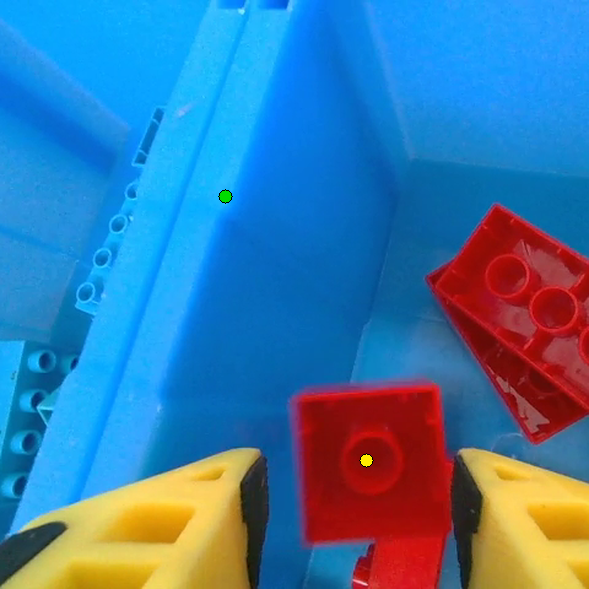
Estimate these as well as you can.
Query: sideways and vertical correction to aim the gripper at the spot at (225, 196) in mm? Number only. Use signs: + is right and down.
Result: -26, -48
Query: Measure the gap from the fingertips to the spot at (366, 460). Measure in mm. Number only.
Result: 21
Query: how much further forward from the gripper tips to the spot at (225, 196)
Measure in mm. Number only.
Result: 23
